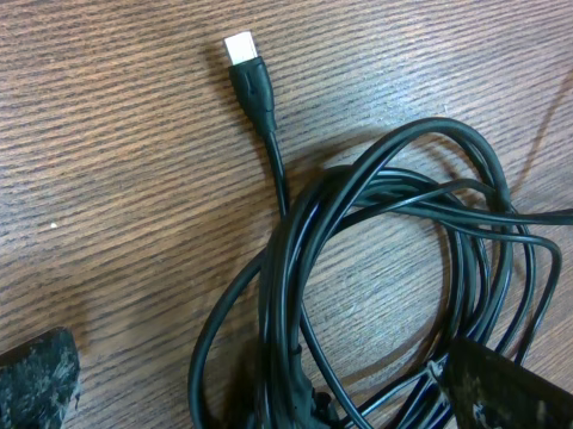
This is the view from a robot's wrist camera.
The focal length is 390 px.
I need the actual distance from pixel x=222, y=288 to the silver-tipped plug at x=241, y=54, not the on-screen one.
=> roughly 6.9 cm
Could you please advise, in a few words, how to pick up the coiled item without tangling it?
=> Grasp all the loops together gently.
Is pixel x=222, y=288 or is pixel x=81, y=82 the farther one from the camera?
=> Pixel x=222, y=288 lies farther out.
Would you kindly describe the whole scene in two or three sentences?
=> A black cable lies loosely coiled on a brown wood-grain surface, with one end and its silver tip pointing away from the coil. Dark gripper fingers are partly visible at the lower left and lower right edges.
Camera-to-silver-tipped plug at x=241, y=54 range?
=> Looks like 10.8 cm.
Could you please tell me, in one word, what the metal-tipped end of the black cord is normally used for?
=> Connecting
